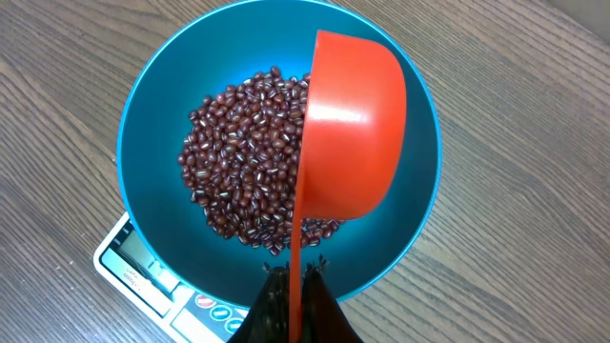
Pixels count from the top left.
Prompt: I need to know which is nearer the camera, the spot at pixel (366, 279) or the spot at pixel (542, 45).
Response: spot at pixel (366, 279)

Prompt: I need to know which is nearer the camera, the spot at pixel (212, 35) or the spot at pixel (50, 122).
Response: spot at pixel (212, 35)

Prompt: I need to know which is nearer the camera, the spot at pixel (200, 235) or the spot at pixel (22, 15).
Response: spot at pixel (200, 235)

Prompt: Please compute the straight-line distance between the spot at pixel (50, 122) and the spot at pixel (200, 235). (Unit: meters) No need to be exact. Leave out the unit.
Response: 0.19

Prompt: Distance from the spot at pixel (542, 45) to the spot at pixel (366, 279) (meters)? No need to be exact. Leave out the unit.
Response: 0.29

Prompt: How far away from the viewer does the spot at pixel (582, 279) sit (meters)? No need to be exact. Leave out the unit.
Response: 0.25

